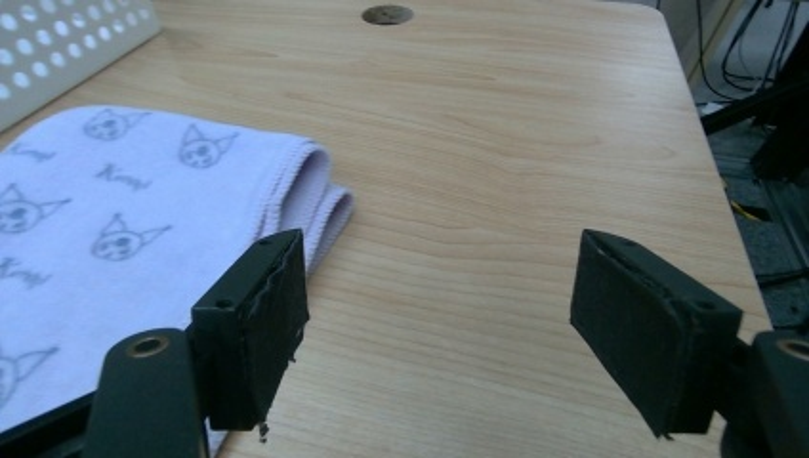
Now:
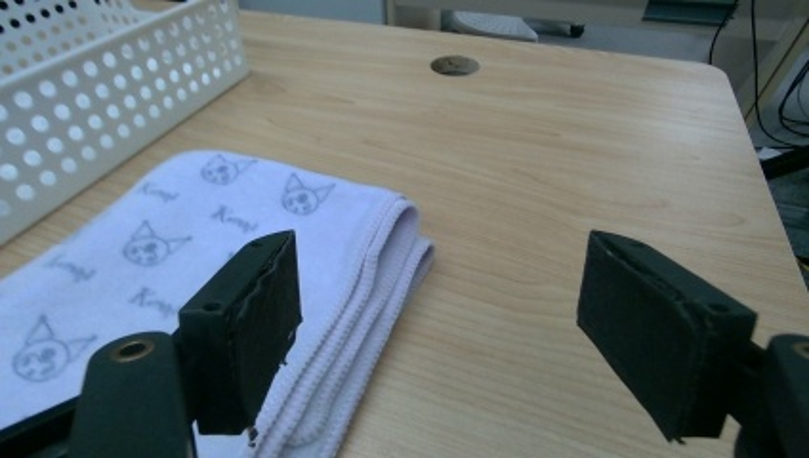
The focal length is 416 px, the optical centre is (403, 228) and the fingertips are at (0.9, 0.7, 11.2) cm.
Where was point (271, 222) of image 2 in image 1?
[167, 178]
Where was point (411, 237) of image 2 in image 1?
[322, 184]
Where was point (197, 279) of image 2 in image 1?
[75, 245]
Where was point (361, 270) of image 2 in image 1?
[263, 221]
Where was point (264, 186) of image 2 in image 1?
[158, 139]
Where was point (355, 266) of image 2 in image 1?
[256, 217]
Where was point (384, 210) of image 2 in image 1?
[289, 156]
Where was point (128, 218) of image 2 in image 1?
out of view
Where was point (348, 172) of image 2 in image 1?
[265, 127]
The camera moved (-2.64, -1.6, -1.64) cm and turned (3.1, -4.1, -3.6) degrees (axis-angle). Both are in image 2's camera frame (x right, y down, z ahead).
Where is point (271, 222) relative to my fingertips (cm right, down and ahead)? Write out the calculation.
In image 1: (167, 178)
Lens distortion: small
Without the rotation = (167, 178) rotated by (-3.1, 4.1, 3.6) degrees = (209, 189)
Parallax in x = 209 - 271 = -62 px
Pixels from centre = 209 - 403 = -194 px
Depth = (focal length * move right - pixels from centre * move ahead) / parallax = (416 * (-2.64) - (-194) * (-1.64)) / (-62) = (-1098.24 - 318.16) / (-62) = -1416.4 / (-62) = 22.8 cm
Right of the camera = (x - centre x) * depth / focal length = (271 - 403) * 22.8 / 416 = -7.2 cm
Down from the camera = (y - centre y) * depth / focal length = (222 - 228) * 22.8 / 416 = -0.3 cm
Offset = (right, down, depth) - fingertips = (-7.2, -0.3, 22.8) - (0.9, 0.7, 11.2) = (-8.1, -1.0, 11.6) cm
Would closing now pinch that exact spot? no
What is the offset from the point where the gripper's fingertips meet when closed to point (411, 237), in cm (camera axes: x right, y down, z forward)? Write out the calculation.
In image 1: (322, 184)
Lens distortion: small
Without the rotation = (322, 184) rotated by (-3.1, 4.1, 3.6) degrees = (355, 203)
Parallax in x = 355 - 411 = -56 px
Pixels from centre = 355 - 403 = -48 px
Depth = (focal length * move right - pixels from centre * move ahead) / parallax = (416 * (-2.64) - (-48) * (-1.64)) / (-56) = (-1098.24 - 78.72) / (-56) = -1176.96 / (-56) = 21.0 cm
Right of the camera = (x - centre x) * depth / focal length = (411 - 403) * 21.0 / 416 = 0.4 cm
Down from the camera = (y - centre y) * depth / focal length = (237 - 228) * 21.0 / 416 = 0.5 cm
Offset = (right, down, depth) - fingertips = (0.4, 0.5, 21.0) - (0.9, 0.7, 11.2) = (-0.5, -0.2, 9.8) cm
Would closing now pinch that exact spot? no
